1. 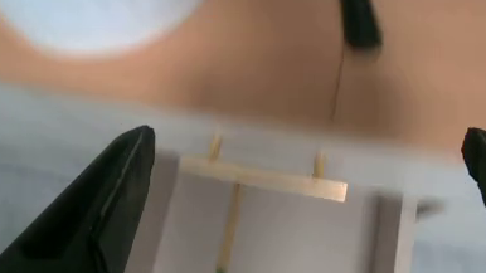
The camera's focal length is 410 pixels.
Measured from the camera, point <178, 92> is 23.5 cm away.
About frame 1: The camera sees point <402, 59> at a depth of 22.7 cm.
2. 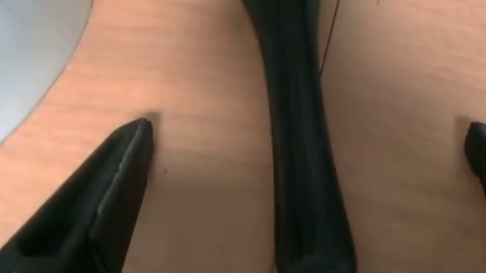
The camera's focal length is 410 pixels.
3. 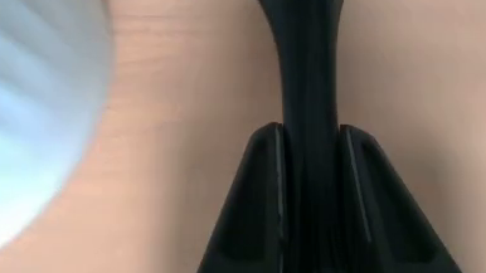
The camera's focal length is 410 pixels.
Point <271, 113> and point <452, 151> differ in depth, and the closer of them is point <452, 151>.
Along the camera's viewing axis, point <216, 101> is 16.9 cm out.
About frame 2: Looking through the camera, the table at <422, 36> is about 14.3 cm away.
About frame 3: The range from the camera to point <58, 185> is 17.6 cm.
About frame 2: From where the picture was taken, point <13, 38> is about 14.3 cm away.
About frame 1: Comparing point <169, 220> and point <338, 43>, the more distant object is point <169, 220>.
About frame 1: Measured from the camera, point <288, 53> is 23.6 cm away.
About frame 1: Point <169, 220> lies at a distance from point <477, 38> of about 51.6 cm.
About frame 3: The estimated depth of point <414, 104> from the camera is 14.7 cm.
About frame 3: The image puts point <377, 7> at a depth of 16.7 cm.
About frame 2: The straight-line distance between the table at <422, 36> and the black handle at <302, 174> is 6.9 cm.
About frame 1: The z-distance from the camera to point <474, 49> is 22.4 cm.
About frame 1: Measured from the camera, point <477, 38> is 22.6 cm away.
